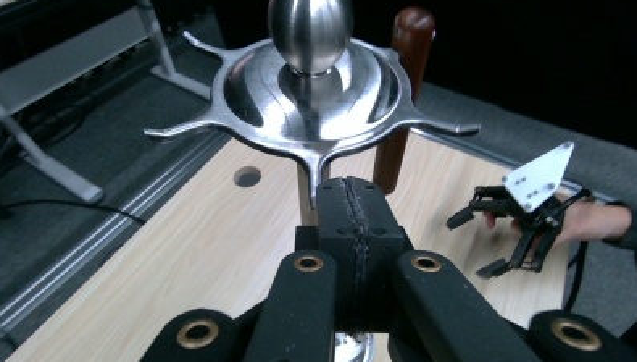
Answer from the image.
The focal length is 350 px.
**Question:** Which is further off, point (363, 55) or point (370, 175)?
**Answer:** point (370, 175)

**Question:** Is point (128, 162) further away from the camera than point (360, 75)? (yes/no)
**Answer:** yes

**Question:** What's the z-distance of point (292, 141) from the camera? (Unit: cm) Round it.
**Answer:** 14

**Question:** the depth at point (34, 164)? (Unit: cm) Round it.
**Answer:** 149

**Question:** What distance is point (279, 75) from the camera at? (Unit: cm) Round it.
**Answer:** 15

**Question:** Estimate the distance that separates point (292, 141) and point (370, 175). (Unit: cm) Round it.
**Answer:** 50

